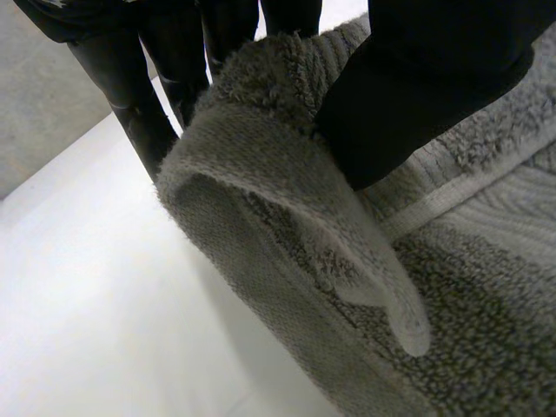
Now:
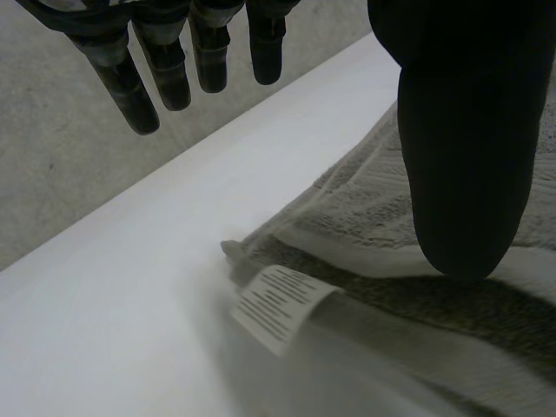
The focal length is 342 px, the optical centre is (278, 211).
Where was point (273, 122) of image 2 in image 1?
out of view
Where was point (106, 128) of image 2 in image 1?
out of view
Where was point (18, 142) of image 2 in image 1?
out of view
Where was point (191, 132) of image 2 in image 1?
out of view
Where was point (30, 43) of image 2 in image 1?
out of view
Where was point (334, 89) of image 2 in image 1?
out of view
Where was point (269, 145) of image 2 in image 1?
out of view
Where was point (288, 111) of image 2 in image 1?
out of view
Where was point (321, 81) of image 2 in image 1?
out of view
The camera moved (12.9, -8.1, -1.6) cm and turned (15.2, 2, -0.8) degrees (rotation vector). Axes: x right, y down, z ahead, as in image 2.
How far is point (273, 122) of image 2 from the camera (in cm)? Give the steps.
In image 1: out of view, so can't triangulate
Estimated depth ≈ 55.7 cm
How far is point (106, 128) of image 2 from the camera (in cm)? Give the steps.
In image 1: out of view, so can't triangulate
Estimated depth ≈ 59.8 cm
